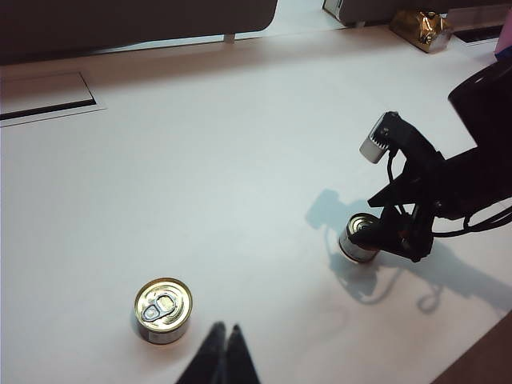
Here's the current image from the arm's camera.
Q: how far are the fingertips from the gold pull-tab lid at (162, 303) (centimeters)? Number only.
=> 24.9
